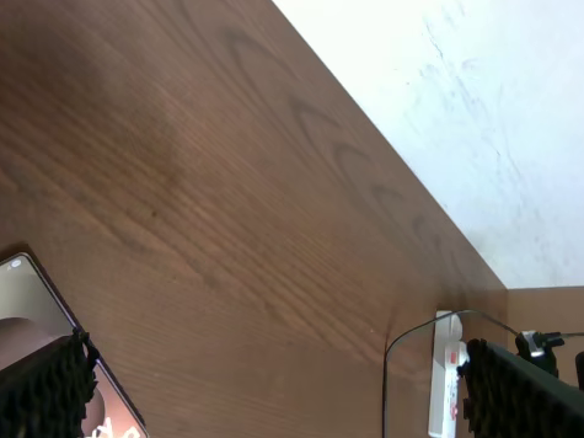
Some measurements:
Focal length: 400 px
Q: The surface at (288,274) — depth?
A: The camera is 0.440 m from the surface at (288,274).
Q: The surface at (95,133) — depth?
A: The camera is 0.300 m from the surface at (95,133).
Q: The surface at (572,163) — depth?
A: The camera is 0.628 m from the surface at (572,163).
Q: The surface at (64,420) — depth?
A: The camera is 0.088 m from the surface at (64,420).
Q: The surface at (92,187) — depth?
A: The camera is 0.293 m from the surface at (92,187).
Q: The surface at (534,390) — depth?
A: The camera is 0.073 m from the surface at (534,390).
